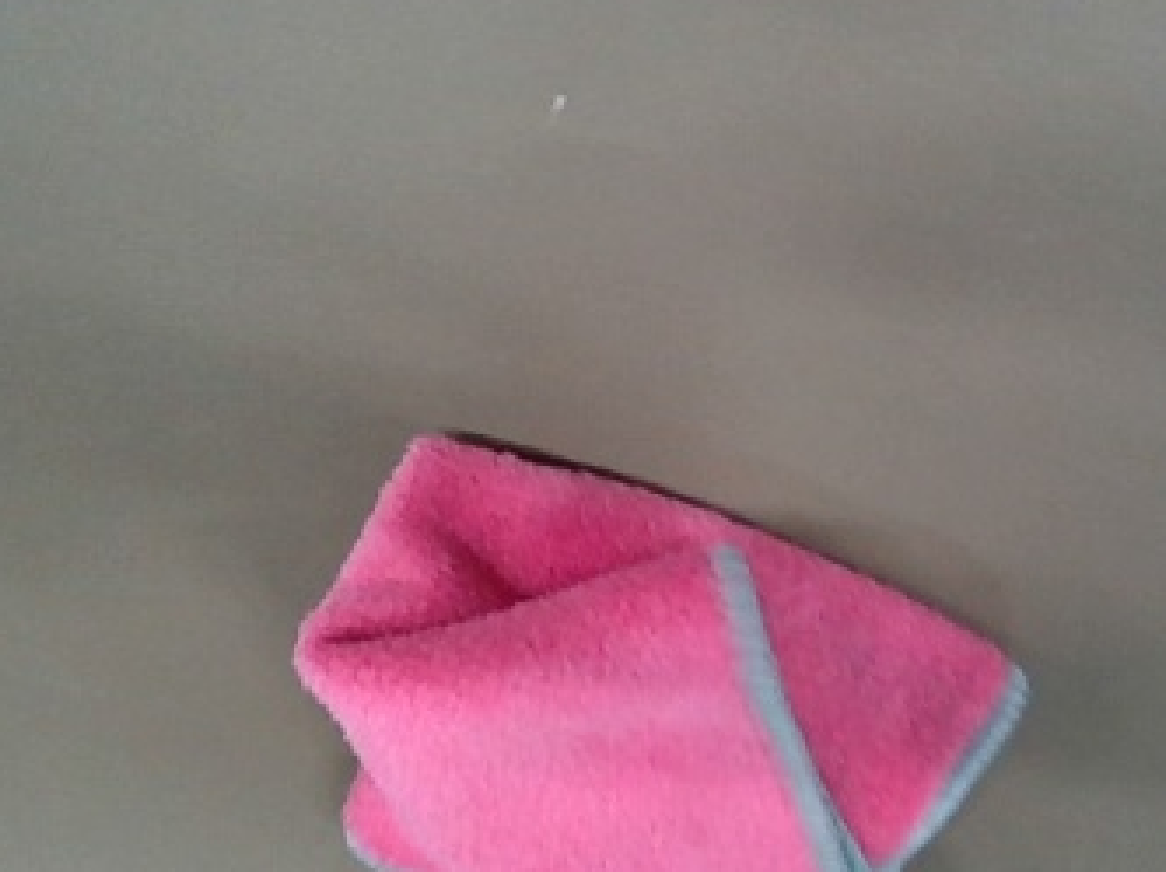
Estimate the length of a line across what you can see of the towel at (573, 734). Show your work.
Physical size ≈ 13.4 cm
Endpoints: (296, 660), (936, 832)
Size in pixels = √((936 - 296)² + (832 - 660)²) = 663 px
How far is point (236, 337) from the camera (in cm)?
26.5
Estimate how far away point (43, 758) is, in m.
0.303
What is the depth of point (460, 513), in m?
0.258
